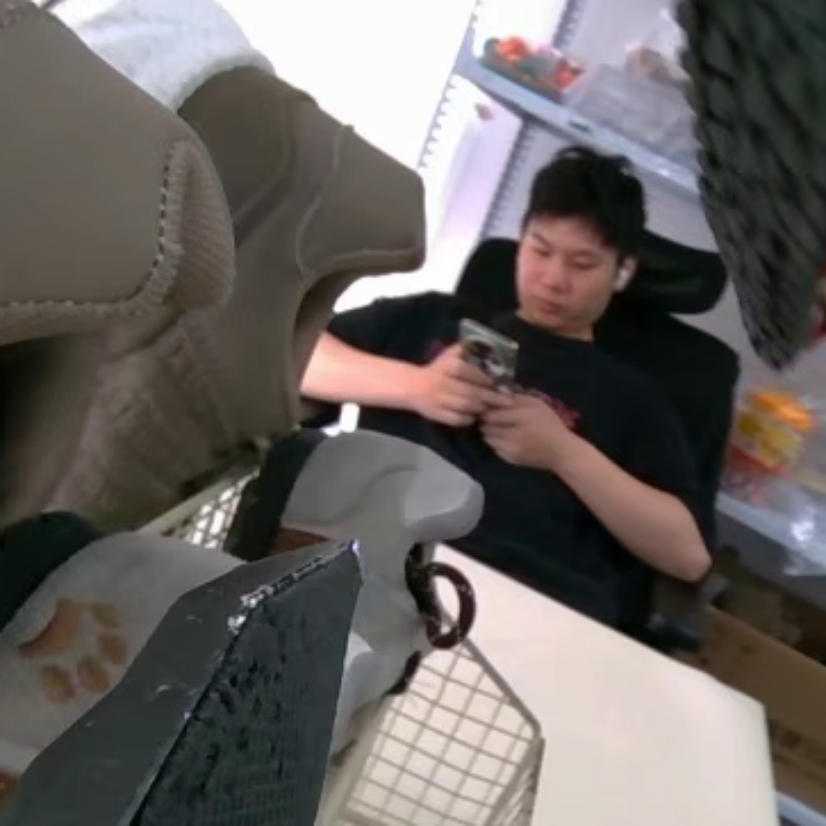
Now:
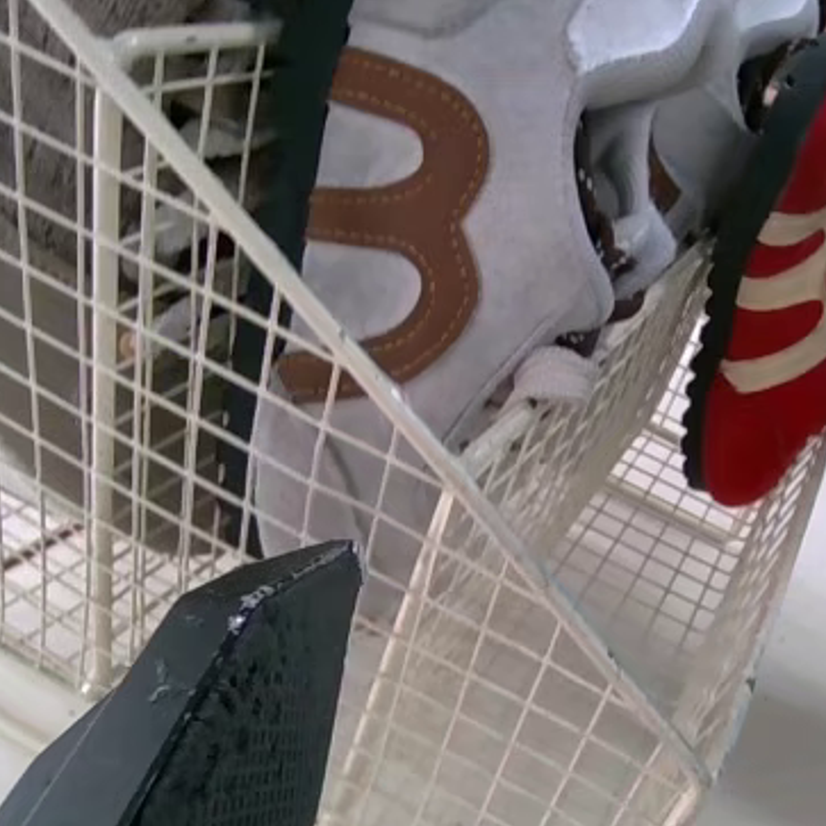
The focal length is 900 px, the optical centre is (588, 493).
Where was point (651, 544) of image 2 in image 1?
out of view
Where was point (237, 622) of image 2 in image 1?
on the gripper
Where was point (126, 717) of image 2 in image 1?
on the gripper
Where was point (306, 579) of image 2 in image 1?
on the gripper
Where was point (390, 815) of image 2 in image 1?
out of view
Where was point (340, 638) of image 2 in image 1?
on the gripper
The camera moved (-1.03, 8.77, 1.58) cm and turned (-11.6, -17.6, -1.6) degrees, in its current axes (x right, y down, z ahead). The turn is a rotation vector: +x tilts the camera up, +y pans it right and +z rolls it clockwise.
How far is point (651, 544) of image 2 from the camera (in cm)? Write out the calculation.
Match in image 1: out of view, so can't triangulate
Depth by eye ≈ 39.6 cm
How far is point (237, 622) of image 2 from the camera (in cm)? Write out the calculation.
Match in image 1: it moves with the camera, so can't triangulate
Depth by eye ≈ 7.2 cm
